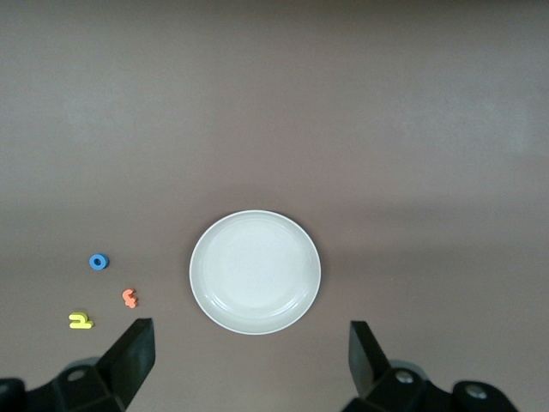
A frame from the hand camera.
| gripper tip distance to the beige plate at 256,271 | 36.2 centimeters |
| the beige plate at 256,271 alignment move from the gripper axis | 1.8 centimeters left / 8.2 centimeters down |
